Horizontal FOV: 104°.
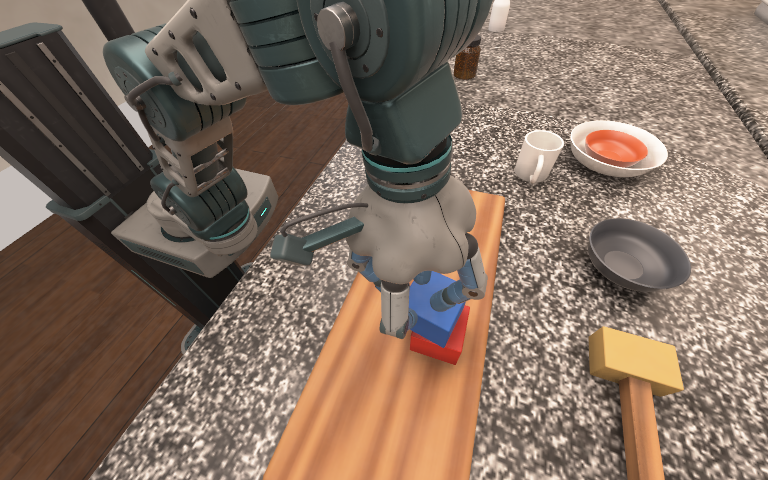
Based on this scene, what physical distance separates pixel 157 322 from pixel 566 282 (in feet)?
5.820

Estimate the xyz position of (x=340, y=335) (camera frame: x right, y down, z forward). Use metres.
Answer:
(-0.068, 0.150, 0.475)

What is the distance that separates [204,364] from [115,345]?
1418mm

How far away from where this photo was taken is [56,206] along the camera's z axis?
0.676 metres

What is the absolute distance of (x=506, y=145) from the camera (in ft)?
2.648

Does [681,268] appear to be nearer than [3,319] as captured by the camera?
Yes

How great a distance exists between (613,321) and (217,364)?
0.635 m

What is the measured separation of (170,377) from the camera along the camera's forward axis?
1.518ft

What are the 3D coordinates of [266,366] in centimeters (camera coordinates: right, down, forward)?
(-18.1, 19.5, 46.7)

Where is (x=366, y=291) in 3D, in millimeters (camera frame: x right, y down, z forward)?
(-30, 89, 523)

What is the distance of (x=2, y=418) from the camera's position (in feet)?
4.121

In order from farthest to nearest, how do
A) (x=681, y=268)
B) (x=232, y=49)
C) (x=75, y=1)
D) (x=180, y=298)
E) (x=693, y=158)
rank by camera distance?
(x=75, y=1)
(x=180, y=298)
(x=693, y=158)
(x=681, y=268)
(x=232, y=49)

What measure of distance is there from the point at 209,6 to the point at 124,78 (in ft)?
0.579

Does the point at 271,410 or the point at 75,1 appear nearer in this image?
the point at 271,410

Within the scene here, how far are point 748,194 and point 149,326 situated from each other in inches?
85.99

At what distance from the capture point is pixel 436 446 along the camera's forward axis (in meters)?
0.379

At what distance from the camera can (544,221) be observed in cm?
63.2

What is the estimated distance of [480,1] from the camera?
136 mm

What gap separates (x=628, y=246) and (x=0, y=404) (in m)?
2.322

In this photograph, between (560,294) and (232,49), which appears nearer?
(232,49)

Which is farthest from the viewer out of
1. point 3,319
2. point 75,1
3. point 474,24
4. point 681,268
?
point 75,1

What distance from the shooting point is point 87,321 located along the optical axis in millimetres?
1522

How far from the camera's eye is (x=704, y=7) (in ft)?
4.564
